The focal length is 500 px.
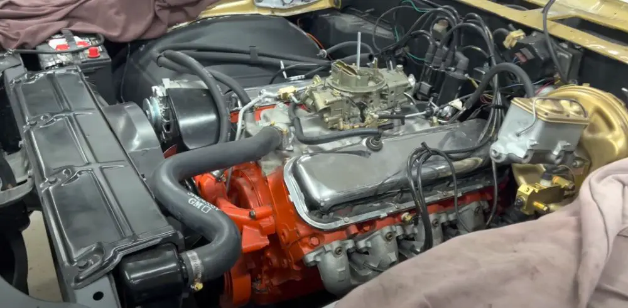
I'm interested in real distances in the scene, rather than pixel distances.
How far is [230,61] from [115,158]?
944 mm

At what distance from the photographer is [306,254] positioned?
1.36m

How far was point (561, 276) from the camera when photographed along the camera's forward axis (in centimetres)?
92

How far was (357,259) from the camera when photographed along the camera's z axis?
1461mm

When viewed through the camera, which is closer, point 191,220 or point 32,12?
point 191,220

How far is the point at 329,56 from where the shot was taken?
2.42 metres

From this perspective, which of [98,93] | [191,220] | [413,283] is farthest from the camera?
[98,93]

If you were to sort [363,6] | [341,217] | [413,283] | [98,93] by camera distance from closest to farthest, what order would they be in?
[413,283], [341,217], [98,93], [363,6]

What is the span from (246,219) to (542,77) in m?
1.00

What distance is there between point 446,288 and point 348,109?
799mm

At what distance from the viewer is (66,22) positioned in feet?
7.04

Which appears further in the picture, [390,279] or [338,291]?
[338,291]

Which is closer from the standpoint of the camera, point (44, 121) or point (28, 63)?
point (44, 121)

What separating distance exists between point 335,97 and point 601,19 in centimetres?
92

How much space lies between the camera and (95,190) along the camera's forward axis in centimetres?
118

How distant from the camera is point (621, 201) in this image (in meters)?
1.01

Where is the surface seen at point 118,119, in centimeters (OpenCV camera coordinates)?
(-61, -11, 157)

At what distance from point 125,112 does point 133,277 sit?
30.8 inches

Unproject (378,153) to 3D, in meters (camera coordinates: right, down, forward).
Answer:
(0.19, 0.00, 1.45)

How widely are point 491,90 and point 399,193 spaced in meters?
0.56

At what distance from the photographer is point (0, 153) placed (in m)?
1.54

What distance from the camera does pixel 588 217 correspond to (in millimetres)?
981

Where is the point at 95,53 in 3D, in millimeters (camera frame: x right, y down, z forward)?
(-885, -405, 2031)
